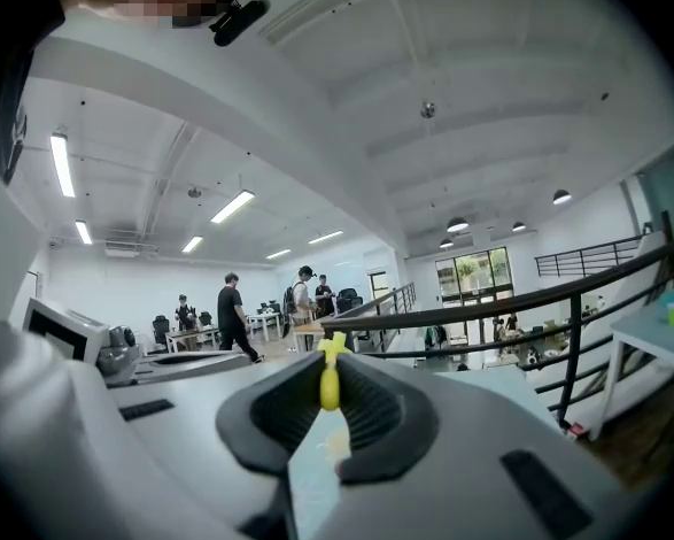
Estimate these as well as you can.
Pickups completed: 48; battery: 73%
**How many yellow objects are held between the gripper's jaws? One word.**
One

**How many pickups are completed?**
48 pickups are completed.

**How much distance separates the camera from the point at (330, 386) (meters)? Answer in a sentence.**
Its depth is about 0.09 m.

**Tell me the distance between the camera and point (337, 261). Measure in meters. Tell me briefly.**
Maybe 5.87 m.

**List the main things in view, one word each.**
Gripper, people, railing, desks, chairs, lights, windows

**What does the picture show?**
A gripper holds a small yellow object in a bright white room with a black railing, desks and several people in the background.

**Who's farther from the camera here, point (456, 213) or point (279, 167)? Answer in a sentence.**
I'd go with point (456, 213).

**Find the depth of point (419, 247). Measure in meters. Answer in a sentence.**
It's 6.32 m away.

